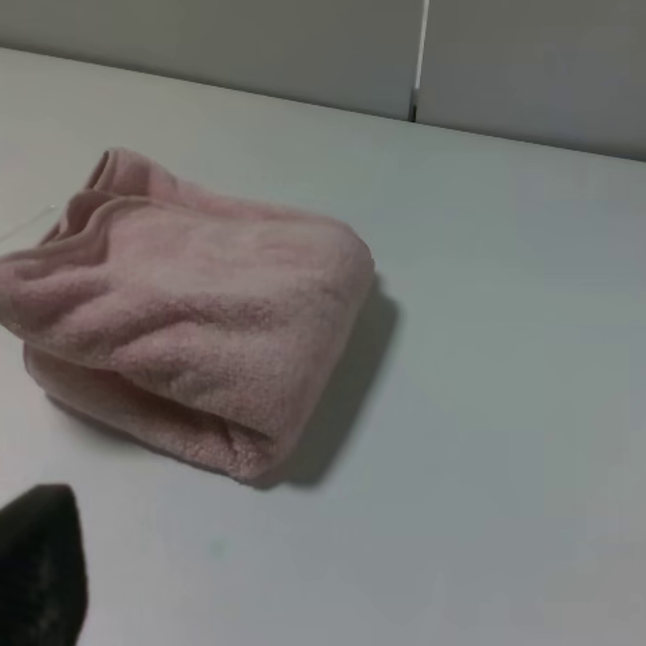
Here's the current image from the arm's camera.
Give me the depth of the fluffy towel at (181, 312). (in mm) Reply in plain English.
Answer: The camera sees the fluffy towel at (181, 312) at a depth of 421 mm.
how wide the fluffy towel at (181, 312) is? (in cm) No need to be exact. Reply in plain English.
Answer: In reality, the fluffy towel at (181, 312) is 17 cm wide.
